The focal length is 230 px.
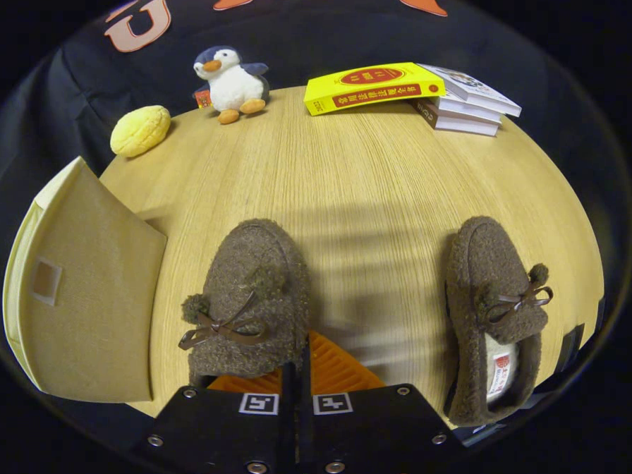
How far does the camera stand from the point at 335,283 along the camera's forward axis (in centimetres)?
22.2

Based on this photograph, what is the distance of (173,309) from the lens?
22.1 centimetres

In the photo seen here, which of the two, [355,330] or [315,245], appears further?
[315,245]

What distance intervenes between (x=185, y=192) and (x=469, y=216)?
412mm

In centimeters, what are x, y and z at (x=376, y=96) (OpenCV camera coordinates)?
(11.4, -28.7, 33.1)

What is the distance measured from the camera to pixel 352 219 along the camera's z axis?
0.260 m

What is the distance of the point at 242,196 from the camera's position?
0.301 m

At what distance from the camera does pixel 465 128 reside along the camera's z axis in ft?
1.052

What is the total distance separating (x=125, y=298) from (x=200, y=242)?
126 mm

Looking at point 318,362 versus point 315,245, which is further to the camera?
point 315,245

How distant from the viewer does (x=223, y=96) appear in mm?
373

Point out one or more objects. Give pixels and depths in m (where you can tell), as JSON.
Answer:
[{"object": "box", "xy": [80, 295]}, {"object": "round wooden table", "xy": [360, 188], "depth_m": 0.282}, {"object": "penguin toy", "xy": [230, 83], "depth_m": 0.355}, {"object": "yellow bun", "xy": [140, 130], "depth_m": 0.363}]

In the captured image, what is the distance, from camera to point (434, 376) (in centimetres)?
15.6

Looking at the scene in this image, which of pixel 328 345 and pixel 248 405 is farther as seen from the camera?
pixel 328 345

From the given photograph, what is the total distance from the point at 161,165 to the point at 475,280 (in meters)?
0.546

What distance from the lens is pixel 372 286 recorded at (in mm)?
216

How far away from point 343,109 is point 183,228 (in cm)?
37.9

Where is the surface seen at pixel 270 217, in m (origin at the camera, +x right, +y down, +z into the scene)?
(-0.055, -0.027, 0.275)
